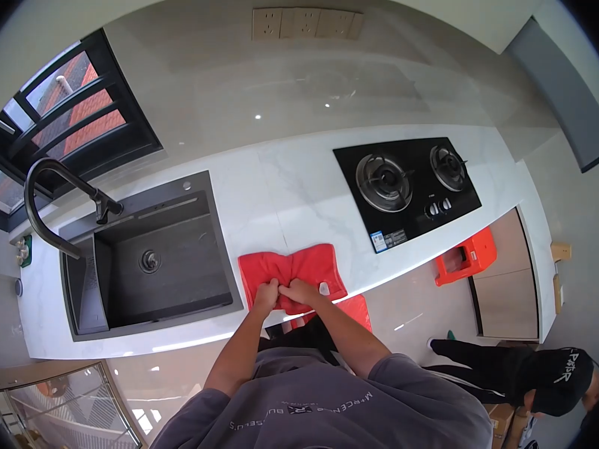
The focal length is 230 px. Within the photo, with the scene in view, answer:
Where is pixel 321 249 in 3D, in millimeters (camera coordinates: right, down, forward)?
(69, 79, 715)

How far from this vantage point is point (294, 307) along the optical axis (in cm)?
61.3

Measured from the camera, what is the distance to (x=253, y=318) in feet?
1.655

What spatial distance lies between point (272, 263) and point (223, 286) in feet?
1.047

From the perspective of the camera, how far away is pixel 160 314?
78.9cm

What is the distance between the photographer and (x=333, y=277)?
2.212 ft

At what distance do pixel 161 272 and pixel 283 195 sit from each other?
614 mm

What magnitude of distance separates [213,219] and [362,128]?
72.7cm

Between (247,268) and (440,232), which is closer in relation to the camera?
(247,268)

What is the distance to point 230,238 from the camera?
2.220ft

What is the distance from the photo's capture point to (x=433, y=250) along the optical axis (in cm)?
77.9

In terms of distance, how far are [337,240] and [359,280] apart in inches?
5.84

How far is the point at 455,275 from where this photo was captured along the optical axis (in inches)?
61.51

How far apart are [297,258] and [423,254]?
0.482 m

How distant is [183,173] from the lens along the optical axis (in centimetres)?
72.8

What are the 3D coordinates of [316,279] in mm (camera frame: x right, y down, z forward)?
(51, 163, 673)

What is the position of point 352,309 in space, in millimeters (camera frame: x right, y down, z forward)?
(247, 395, 1000)

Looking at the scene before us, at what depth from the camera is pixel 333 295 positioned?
64.5 cm

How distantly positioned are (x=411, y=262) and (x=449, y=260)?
1.255 meters
